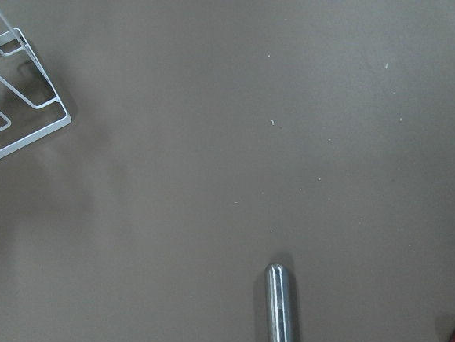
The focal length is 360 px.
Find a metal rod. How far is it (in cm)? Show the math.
Pixel: (276, 273)
Edges: (268, 321), (290, 320)
Apparent span = √((290 − 268)² + (321 − 320)²) = 22 px
Actual span ≈ 2.1 cm
Distance = focal length × actual span / apparent span = 360 × 2.1 / 22 = 34.4 cm
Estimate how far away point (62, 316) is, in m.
0.36
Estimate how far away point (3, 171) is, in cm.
38.9
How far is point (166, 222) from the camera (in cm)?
38.6
